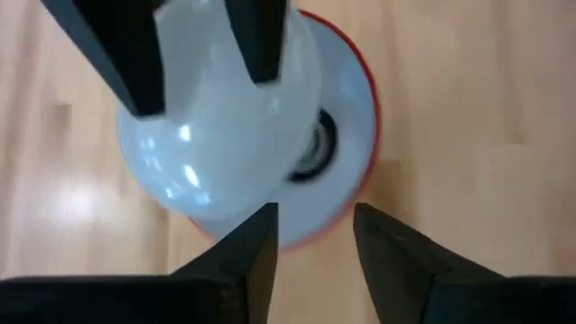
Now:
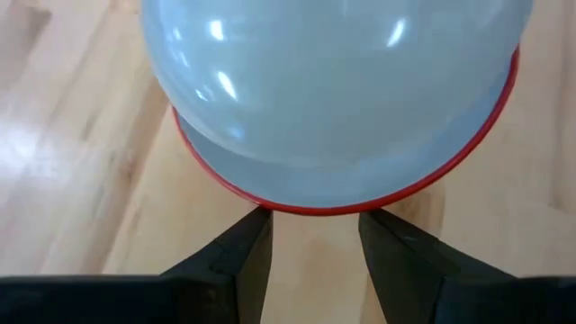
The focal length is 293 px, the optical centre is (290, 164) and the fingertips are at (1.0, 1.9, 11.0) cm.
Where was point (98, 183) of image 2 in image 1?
[142, 227]
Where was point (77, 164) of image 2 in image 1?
[124, 217]
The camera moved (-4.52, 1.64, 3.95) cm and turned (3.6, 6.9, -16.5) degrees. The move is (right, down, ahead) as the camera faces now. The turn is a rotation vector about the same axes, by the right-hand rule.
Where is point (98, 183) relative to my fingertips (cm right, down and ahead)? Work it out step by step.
Same point in image 1: (142, 227)
Lens distortion: small
Corrected for the turn = (142, 227) rotated by (-3.6, -6.9, 16.5) degrees = (77, 198)
Disparity in x = 77 - 98 = -21 px
Pixels from centre = 77 - 290 = -213 px
Depth = (focal length * move right - pixels from centre * move ahead) / disparity = (293 * (-4.52) - (-213) * 3.95) / (-21) = (-1324.36 - (-841.35)) / (-21) = -483.01 / (-21) = 23.0 cm
Right of the camera: about -15.2 cm
Down from the camera: about 1.4 cm
From the fingertips = (right, down, depth) - fingertips = (-15.2, 1.4, 23.0) - (1.0, 1.9, 11.0) = (-16.2, -0.5, 12.0) cm
If I closed now, would that point be between the fingertips? no
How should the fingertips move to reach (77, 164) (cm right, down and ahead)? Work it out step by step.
Same point in image 1: (124, 217)
Lens distortion: small
Corrected for the turn = (124, 217) rotated by (-3.6, -6.9, 16.5) degrees = (60, 182)
Disparity in y = 182 - 164 = 18 px
Pixels from centre = 182 - 164 = 18 px
Depth = (focal length * move down - pixels from centre * move ahead) / disparity = (293 * 1.64 - 18 * 3.95) / 18 = (480.52 - 71.1) / 18 = 409.42 / 18 = 22.7 cm
Right of the camera: about -16.7 cm
Down from the camera: about -0.1 cm
From the fingertips = (right, down, depth) - fingertips = (-16.7, -0.1, 22.7) - (1.0, 1.9, 11.0) = (-17.7, -2.0, 11.7) cm
If I closed now, would that point be between the fingertips? no
